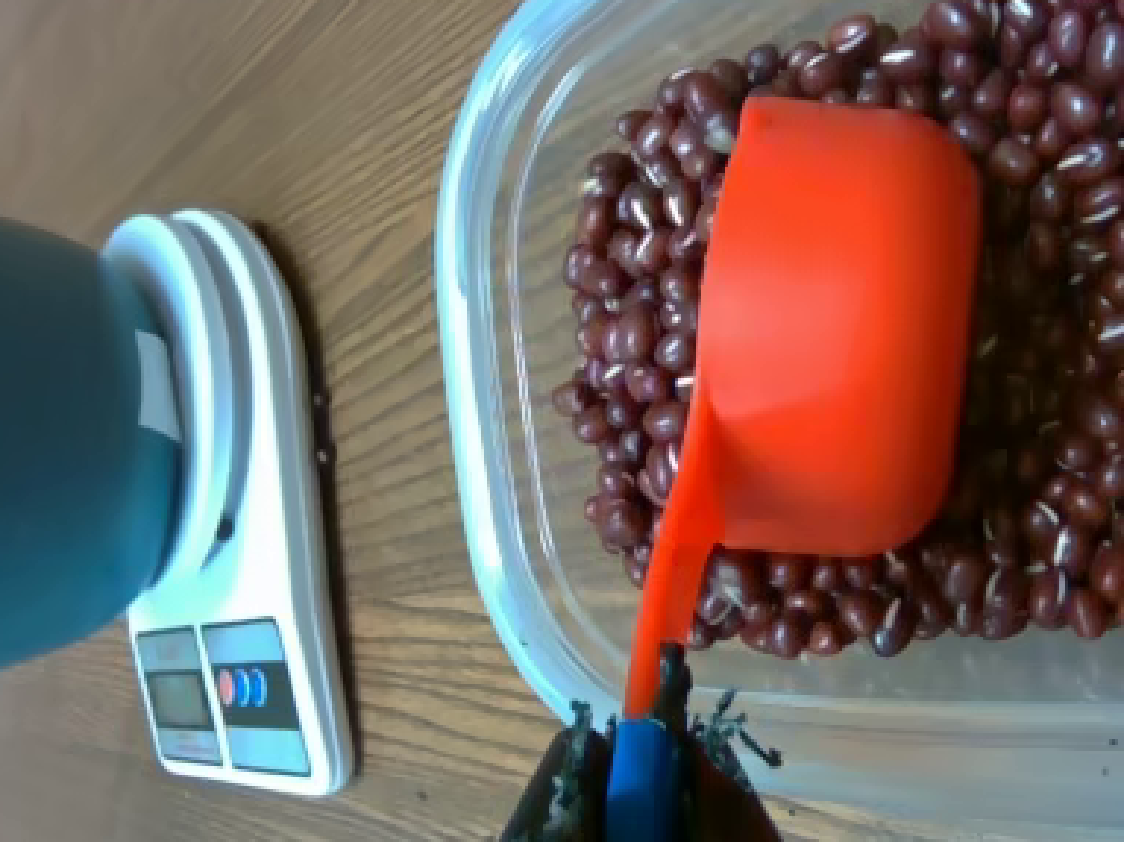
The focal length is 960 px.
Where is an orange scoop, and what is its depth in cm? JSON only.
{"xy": [843, 233], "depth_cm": 11.1}
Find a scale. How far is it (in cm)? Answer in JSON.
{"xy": [230, 617], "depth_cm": 34.2}
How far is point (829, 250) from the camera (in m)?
0.110
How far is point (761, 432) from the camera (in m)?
0.113
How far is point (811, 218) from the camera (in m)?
0.112
